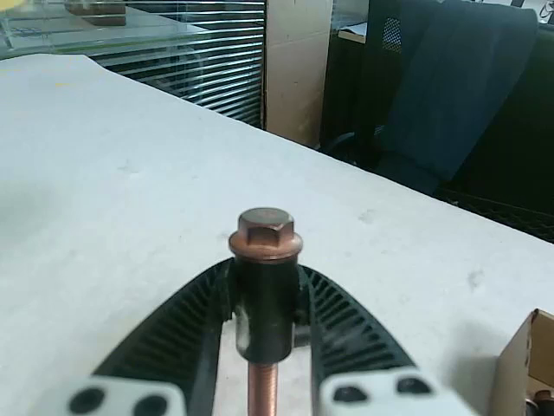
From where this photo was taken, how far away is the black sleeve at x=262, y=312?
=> ~10.6 centimeters.
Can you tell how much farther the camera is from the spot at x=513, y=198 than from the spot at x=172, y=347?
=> ~51.9 centimeters.
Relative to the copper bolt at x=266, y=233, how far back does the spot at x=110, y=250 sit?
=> ~18.8 centimeters.
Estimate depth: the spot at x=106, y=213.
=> ~33.0 centimeters.
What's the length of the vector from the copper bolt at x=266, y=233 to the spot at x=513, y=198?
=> ~61.3 centimeters.
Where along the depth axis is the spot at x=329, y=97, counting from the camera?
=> ~115.8 centimeters.
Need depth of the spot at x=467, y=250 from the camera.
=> ~36.8 centimeters.
